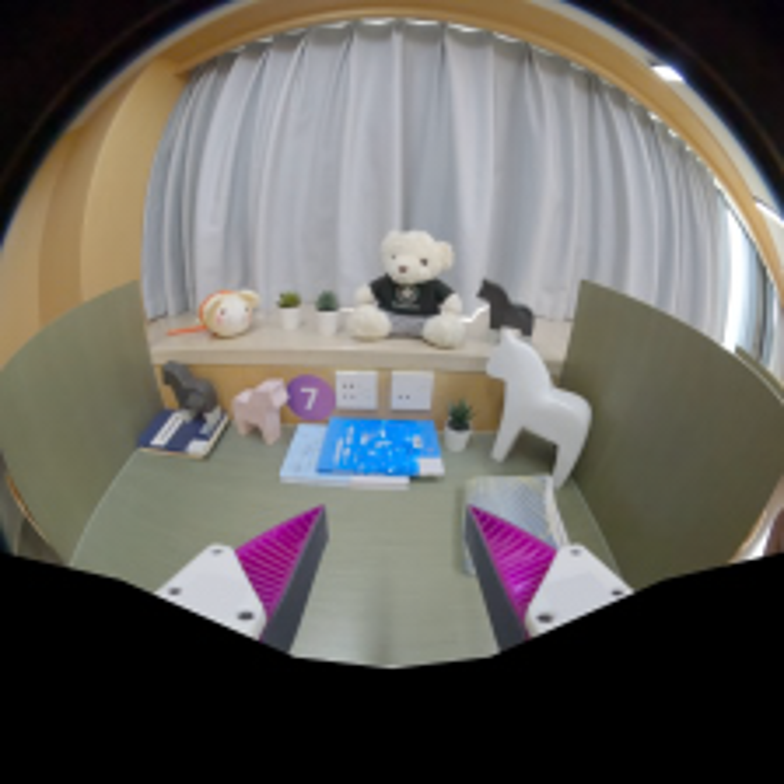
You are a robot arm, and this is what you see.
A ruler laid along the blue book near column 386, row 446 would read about 9 inches.
